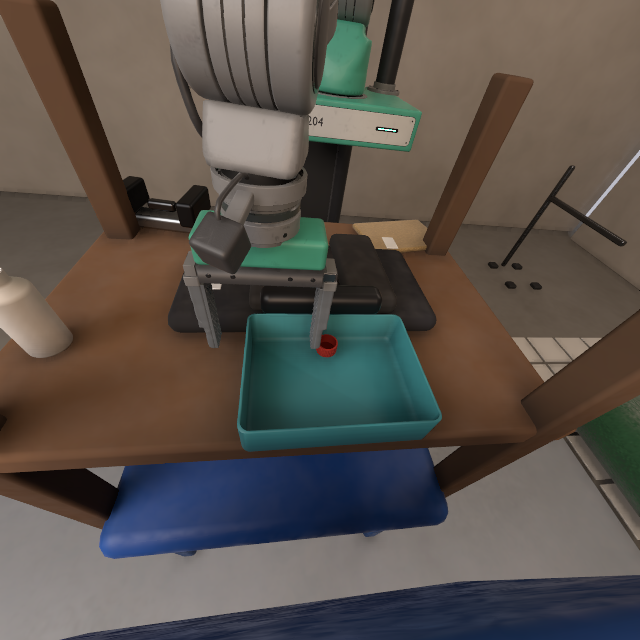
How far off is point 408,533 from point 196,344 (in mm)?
911

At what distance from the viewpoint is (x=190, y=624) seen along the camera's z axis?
285 mm

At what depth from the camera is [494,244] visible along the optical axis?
233.6cm

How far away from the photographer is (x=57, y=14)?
0.33 meters

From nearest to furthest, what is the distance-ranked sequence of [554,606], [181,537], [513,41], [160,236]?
[554,606] < [181,537] < [160,236] < [513,41]

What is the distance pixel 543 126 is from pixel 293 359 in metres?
2.76

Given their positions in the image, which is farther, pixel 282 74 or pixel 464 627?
pixel 282 74

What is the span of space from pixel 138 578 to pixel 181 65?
1071 millimetres

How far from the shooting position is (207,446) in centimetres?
28.1

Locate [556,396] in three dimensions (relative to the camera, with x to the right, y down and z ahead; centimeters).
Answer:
(26.7, 8.6, 31.4)

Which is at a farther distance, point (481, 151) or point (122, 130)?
point (122, 130)

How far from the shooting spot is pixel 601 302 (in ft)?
6.29

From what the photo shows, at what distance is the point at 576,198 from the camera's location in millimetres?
2457

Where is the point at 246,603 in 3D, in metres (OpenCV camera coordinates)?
(-0.189, 0.730, 0.716)

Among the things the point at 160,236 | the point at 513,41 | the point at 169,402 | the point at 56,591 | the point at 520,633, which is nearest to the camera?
the point at 520,633

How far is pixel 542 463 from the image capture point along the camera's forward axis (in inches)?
41.80

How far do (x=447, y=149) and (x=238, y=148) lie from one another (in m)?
2.44

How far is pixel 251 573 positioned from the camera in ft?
2.48

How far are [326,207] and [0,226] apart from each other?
2119 millimetres

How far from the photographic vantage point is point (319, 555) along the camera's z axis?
31.45 inches

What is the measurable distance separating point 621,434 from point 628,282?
1882 millimetres

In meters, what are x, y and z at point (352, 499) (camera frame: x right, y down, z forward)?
(0.058, 0.321, 0.498)

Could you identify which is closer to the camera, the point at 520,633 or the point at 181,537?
the point at 520,633
